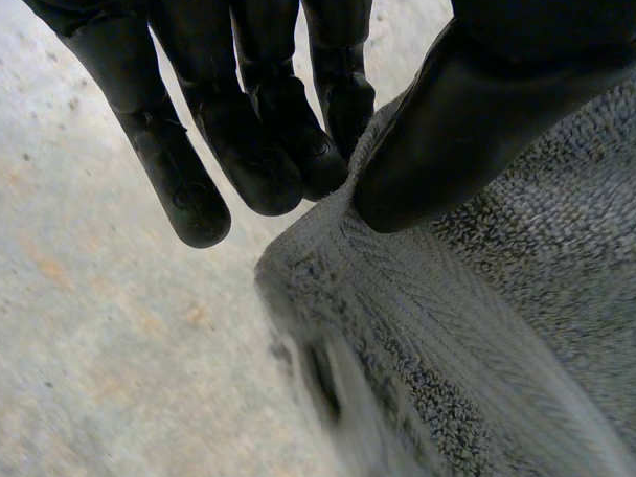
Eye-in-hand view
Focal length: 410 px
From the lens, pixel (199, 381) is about 58.1 centimetres away.
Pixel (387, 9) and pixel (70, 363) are 81.6 centimetres apart.
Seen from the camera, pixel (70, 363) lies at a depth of 55.3 centimetres.
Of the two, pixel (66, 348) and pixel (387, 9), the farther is pixel (387, 9).
